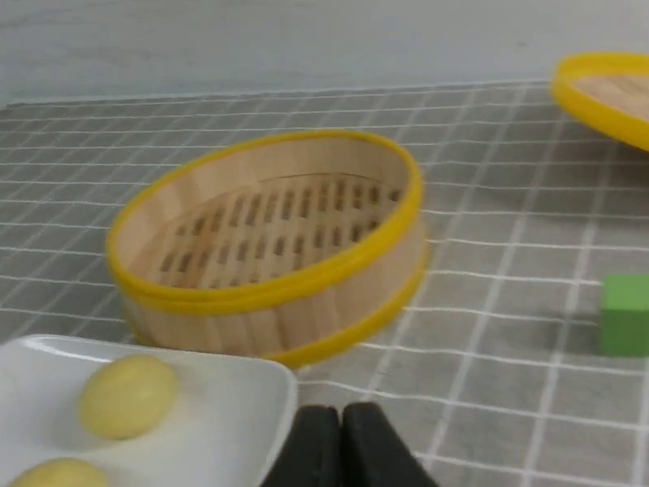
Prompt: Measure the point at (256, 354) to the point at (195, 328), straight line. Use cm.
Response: around 4.1 cm

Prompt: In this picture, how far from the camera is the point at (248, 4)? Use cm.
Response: around 88.2 cm

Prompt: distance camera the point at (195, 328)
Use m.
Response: around 0.451 m

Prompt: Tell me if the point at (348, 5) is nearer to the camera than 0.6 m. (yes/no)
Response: no

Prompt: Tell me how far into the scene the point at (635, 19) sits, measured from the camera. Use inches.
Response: around 29.0 in

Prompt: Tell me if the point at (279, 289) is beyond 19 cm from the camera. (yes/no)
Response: yes

